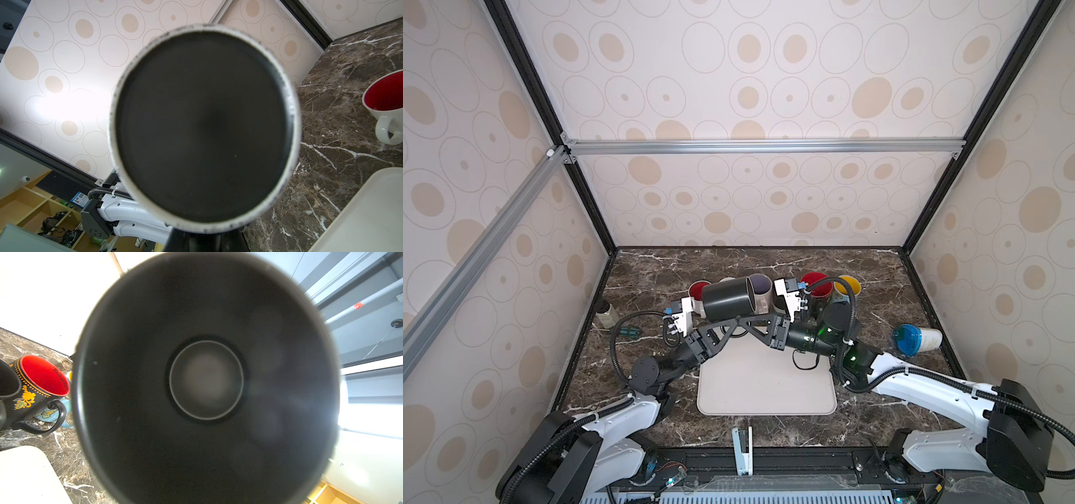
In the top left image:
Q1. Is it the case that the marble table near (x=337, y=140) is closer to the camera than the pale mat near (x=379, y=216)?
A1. Nope

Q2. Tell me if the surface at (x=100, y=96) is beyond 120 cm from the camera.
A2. Nope

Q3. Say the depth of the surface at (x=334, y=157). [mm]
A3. 341 mm

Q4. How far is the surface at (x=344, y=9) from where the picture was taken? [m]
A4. 0.479 m

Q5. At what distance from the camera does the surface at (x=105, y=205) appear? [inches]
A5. 12.2 in

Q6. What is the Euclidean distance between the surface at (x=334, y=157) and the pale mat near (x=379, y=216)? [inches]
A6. 5.1 in

